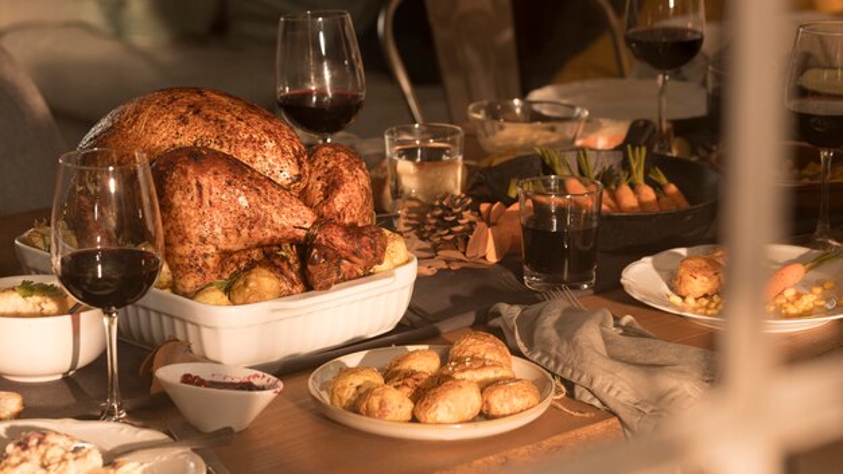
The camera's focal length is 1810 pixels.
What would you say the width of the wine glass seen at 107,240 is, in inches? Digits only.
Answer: 3.4
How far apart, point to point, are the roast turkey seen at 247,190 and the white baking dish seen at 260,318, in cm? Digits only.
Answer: 13.3
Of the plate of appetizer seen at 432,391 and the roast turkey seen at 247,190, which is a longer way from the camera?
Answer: roast turkey
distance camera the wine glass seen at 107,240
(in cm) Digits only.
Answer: 145.1
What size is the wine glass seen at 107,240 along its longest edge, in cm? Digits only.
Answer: 21.9
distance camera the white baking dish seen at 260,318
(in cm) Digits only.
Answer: 159.4
